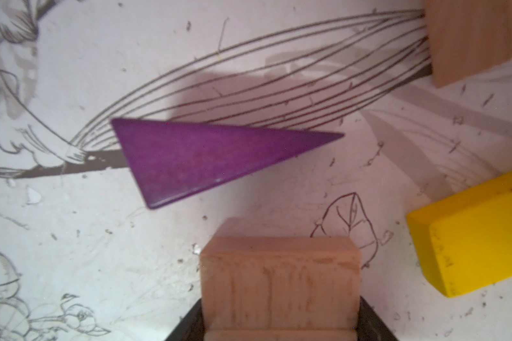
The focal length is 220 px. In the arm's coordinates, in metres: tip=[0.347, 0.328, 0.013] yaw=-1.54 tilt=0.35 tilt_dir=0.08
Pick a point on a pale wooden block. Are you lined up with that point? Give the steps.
Pale wooden block: at (279, 281)
Spot straight below the gripper: (281, 310)
Gap right in the image ≈ 0.000 m
Gap up in the image ≈ 0.020 m
Image right, in the arm's axes = (cos(yaw), sin(yaw)) = (cos(-1.54), sin(-1.54)) = (0.031, -1.000)
Image up, in the arm's axes = (-sin(yaw), cos(yaw)) = (1.000, 0.031)
Move = gap right × image right + gap up × image up = 0.000 × (0.031, -1.000) + 0.020 × (1.000, 0.031) = (0.020, 0.001) m
New position = tip + move = (0.347, 0.328) + (0.020, 0.001) = (0.367, 0.329) m
Distance to move = √(0.020² + 0.001²) = 0.02002 m
Lined up (within 0.02 m)? 0.02002 ≥ 0.02, so no
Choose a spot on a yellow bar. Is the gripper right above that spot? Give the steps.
Yellow bar: at (504, 218)
Spot straight below the gripper: (281, 310)
Gap right in the image ≈ 0.078 m
Gap up in the image ≈ 0.043 m
Image right, in the arm's axes = (cos(yaw), sin(yaw)) = (cos(-1.54), sin(-1.54)) = (0.031, -1.000)
Image up, in the arm's axes = (-sin(yaw), cos(yaw)) = (1.000, 0.031)
Move = gap right × image right + gap up × image up = 0.078 × (0.031, -1.000) + 0.043 × (1.000, 0.031) = (0.045, -0.077) m
New position = tip + move = (0.347, 0.328) + (0.045, -0.077) = (0.392, 0.251) m
Distance to move = √(0.045² + (-0.077)²) = 0.089 m
Lined up (within 0.02 m)? 0.089 ≥ 0.02, so no
